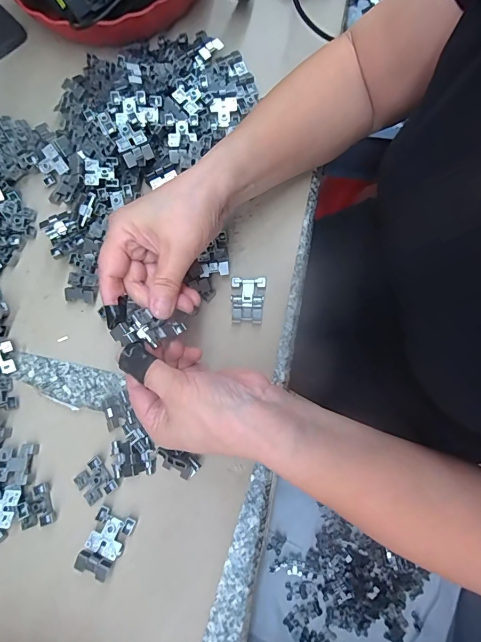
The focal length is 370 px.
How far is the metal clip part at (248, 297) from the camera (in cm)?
34.9
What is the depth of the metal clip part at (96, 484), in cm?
31.8
